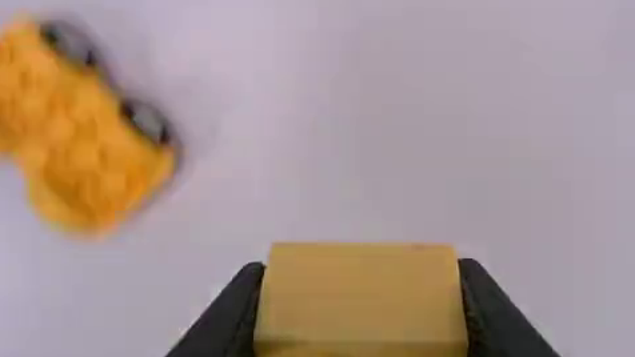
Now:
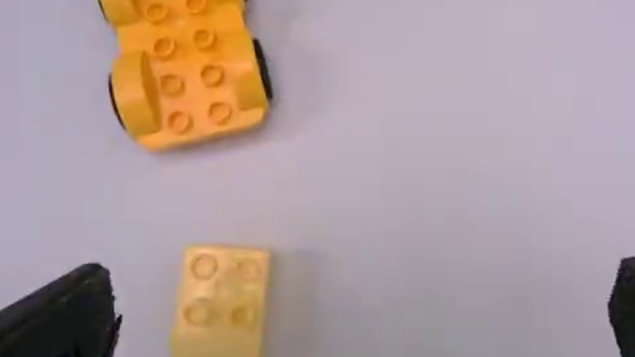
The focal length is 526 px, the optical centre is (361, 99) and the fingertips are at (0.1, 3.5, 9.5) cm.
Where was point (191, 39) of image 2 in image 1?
[73, 134]
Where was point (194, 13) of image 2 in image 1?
[59, 111]
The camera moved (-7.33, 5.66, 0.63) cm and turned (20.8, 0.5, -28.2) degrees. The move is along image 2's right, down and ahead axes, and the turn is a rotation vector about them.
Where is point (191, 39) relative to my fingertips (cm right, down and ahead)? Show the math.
Match in image 1: (73, 134)
Lens distortion: small
With the camera's turn undone = (73, 134) rotated by (-20.8, -0.5, 28.2) degrees = (26, 176)
Parallax in x = 26 - 191 = -165 px
Pixels from centre = 26 - 361 = -335 px
Depth = (focal length * move right - pixels from centre * move ahead) / parallax = (526 * (-7.33) - (-335) * 0.63) / (-165) = (-3855.58 - (-211.05)) / (-165) = -3644.53 / (-165) = 22.1 cm
Right of the camera = (x - centre x) * depth / focal length = (191 - 361) * 22.1 / 526 = -7.1 cm
Down from the camera = (y - centre y) * depth / focal length = (39 - 99) * 22.1 / 526 = -2.5 cm
Offset = (right, down, depth) - fingertips = (-7.1, -2.5, 22.1) - (0.1, 3.5, 9.5) = (-7.2, -6.0, 12.6) cm
Between the fingers? no
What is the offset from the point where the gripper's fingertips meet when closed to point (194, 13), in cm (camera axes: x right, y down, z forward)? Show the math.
Match in image 1: (59, 111)
Lens distortion: small
With the camera's turn undone = (59, 111) rotated by (-20.8, -0.5, 28.2) degrees = (30, 148)
Parallax in x = 30 - 194 = -164 px
Pixels from centre = 30 - 361 = -331 px
Depth = (focal length * move right - pixels from centre * move ahead) / parallax = (526 * (-7.33) - (-331) * 0.63) / (-164) = (-3855.58 - (-208.53)) / (-164) = -3647.05 / (-164) = 22.2 cm
Right of the camera = (x - centre x) * depth / focal length = (194 - 361) * 22.2 / 526 = -7.0 cm
Down from the camera = (y - centre y) * depth / focal length = (13 - 99) * 22.2 / 526 = -3.6 cm
Offset = (right, down, depth) - fingertips = (-7.0, -3.6, 22.2) - (0.1, 3.5, 9.5) = (-7.1, -7.1, 12.7) cm
Between the fingers? no
